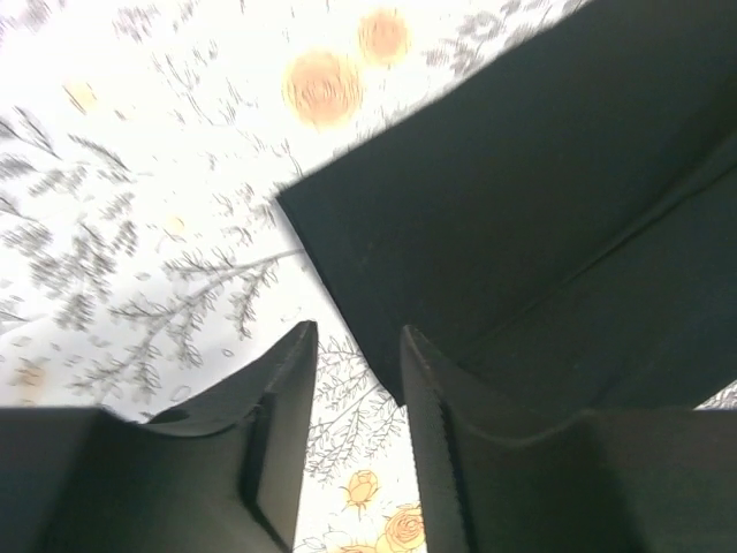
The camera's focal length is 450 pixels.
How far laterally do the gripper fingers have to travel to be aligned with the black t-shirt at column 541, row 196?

Right by 9.9cm.

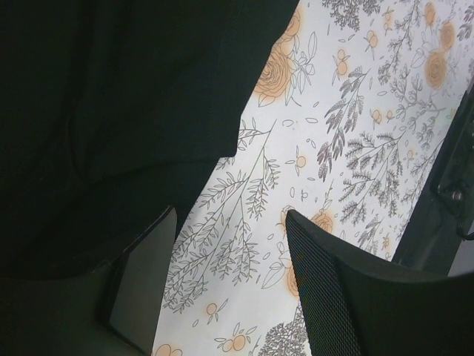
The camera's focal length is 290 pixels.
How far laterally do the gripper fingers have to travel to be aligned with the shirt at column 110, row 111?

Left by 6.0cm.

